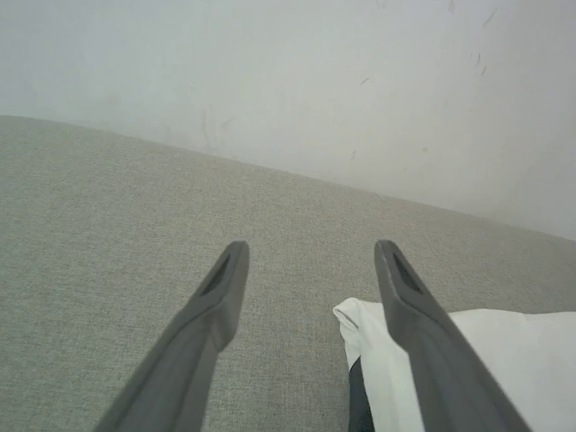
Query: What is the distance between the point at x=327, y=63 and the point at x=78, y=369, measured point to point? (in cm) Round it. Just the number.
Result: 47
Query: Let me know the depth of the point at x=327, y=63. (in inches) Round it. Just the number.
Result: 19
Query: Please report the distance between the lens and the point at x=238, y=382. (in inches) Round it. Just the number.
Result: 8
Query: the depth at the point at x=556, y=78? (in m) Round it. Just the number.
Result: 0.47
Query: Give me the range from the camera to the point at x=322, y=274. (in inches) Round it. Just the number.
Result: 11
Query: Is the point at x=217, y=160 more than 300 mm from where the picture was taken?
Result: yes
